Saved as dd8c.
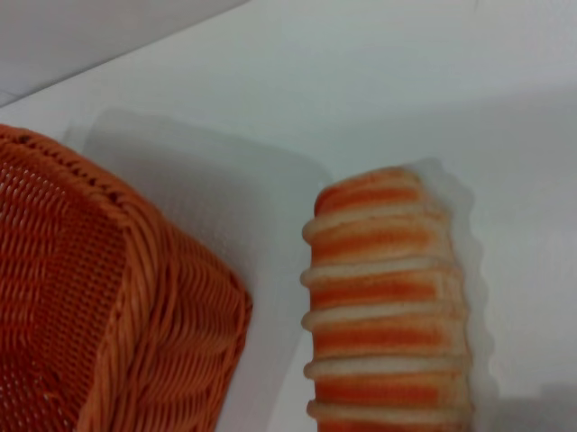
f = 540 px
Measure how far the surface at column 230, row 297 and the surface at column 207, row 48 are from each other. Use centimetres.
Approximately 18.6 centimetres.
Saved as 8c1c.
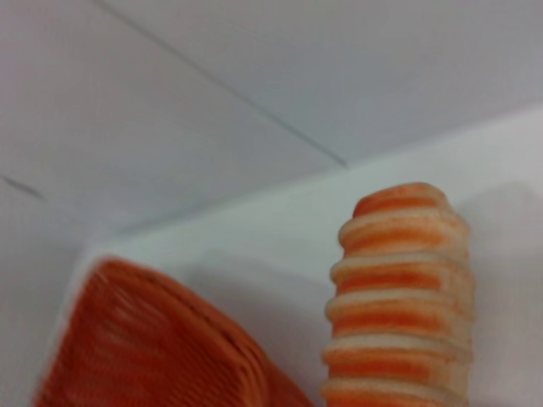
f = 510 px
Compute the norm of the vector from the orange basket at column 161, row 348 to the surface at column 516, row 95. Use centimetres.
Approximately 34.9 centimetres.
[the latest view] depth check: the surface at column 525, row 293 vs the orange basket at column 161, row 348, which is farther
The orange basket at column 161, row 348.
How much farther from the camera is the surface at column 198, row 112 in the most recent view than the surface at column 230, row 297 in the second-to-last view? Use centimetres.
9.7 centimetres.
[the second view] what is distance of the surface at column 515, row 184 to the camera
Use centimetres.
Approximately 27.7 centimetres.
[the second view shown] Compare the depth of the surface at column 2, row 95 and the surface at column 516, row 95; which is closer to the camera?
The surface at column 516, row 95.
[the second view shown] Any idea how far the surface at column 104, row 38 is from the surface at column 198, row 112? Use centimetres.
Approximately 7.9 centimetres.
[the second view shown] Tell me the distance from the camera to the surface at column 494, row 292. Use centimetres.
Approximately 26.3 centimetres.
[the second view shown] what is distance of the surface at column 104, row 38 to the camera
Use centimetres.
Approximately 30.9 centimetres.
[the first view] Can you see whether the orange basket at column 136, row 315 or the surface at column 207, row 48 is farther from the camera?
The surface at column 207, row 48.
